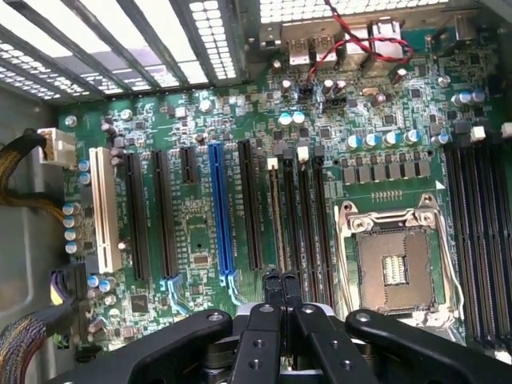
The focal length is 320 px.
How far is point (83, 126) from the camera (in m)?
0.23
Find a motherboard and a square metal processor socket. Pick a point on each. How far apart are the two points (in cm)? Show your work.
Motherboard: at (241, 160), depth ≈ 21.5 cm
Square metal processor socket: at (394, 258), depth ≈ 21.8 cm
Difference in the image plane ≈ 12.6 cm
Depth difference = 21.8 − 21.5 = 0.3 cm
Total distance = √(difference in the image plane² + depth difference²) = √(12.6² + 0.3²) = 12.6 cm
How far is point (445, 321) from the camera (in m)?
0.21
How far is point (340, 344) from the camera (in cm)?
8.5
